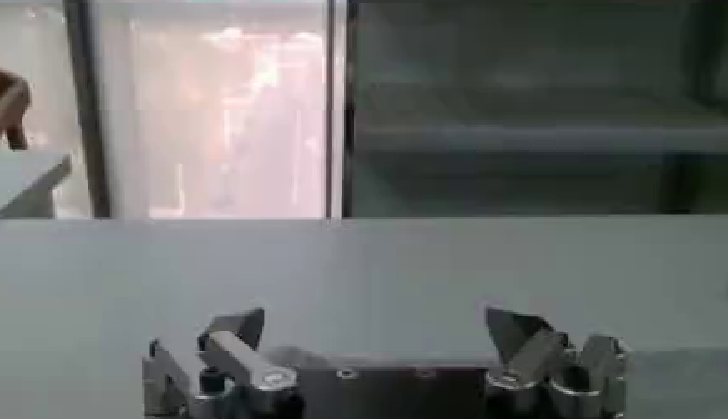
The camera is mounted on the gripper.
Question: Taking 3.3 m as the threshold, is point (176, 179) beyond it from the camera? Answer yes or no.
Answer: No

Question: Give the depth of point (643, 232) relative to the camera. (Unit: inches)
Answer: Approx. 20.0 in

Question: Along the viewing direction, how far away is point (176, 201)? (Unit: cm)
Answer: Approx. 168.8 cm

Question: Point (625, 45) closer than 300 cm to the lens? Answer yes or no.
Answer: Yes

